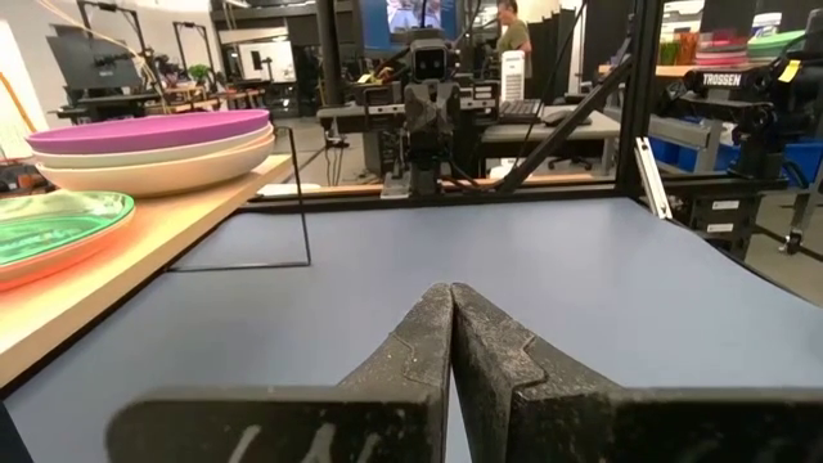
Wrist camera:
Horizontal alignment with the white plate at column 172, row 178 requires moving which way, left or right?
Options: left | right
left
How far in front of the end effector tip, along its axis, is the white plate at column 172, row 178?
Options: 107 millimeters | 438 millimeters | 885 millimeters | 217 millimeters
217 millimeters
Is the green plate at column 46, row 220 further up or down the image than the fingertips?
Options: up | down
up
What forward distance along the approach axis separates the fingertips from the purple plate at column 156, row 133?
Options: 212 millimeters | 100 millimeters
212 millimeters
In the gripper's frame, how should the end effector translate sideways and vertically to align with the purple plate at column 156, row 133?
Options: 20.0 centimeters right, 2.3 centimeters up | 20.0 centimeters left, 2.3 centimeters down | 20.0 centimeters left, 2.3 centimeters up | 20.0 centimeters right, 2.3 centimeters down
20.0 centimeters left, 2.3 centimeters up
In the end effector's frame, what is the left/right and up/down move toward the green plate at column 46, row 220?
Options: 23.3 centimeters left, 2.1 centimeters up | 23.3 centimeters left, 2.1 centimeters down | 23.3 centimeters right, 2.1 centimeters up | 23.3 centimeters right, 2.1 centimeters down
23.3 centimeters left, 2.1 centimeters down
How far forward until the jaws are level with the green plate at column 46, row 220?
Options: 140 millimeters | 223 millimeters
140 millimeters
